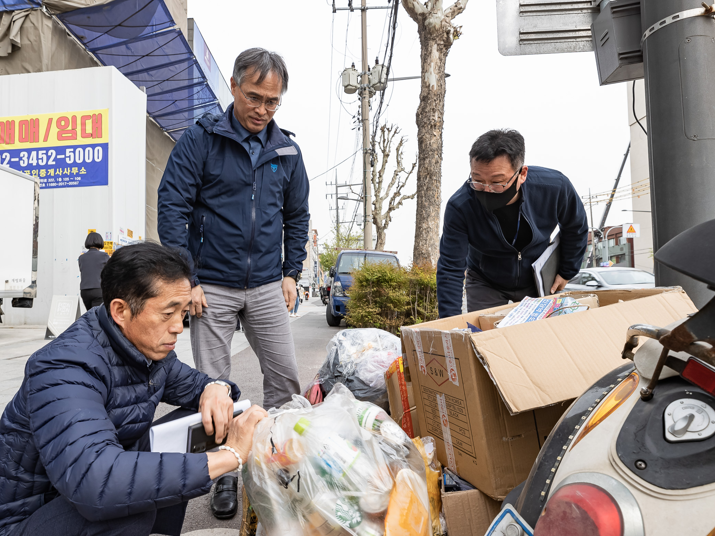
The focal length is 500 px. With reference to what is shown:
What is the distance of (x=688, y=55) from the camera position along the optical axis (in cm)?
238

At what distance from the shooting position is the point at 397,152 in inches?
853

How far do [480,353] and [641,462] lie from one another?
726mm

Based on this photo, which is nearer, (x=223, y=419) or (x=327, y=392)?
(x=223, y=419)

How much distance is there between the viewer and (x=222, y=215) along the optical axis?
259cm

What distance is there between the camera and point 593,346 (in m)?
1.63

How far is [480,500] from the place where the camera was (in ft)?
5.44

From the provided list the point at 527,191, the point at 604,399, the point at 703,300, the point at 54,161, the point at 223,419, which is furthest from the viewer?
the point at 54,161

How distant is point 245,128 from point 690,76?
88.7 inches

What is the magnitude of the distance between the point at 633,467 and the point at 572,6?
326cm

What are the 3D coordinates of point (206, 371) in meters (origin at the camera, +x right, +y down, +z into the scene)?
(-0.77, 0.53, 2.54)

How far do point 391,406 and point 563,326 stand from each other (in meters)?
1.24

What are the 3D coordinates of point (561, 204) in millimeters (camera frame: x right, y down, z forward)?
(1186, -370, 2834)

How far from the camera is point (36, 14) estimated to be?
12502mm

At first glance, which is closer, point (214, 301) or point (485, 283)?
point (214, 301)

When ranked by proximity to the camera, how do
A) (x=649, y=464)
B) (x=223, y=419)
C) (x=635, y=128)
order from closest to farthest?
(x=649, y=464)
(x=223, y=419)
(x=635, y=128)

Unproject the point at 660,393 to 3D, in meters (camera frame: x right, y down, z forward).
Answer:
(0.59, 0.24, 0.93)

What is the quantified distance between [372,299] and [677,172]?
5.88m

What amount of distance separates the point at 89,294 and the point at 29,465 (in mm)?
7002

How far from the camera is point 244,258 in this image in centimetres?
259

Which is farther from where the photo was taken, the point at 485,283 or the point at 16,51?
the point at 16,51

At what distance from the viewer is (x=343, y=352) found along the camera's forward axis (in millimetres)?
3243

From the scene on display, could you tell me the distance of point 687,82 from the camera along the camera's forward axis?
2.39 m
